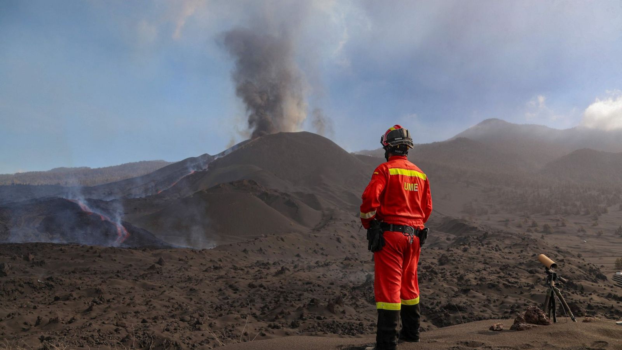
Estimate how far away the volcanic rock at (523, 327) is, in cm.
438.3
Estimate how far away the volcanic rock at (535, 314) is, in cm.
449.6
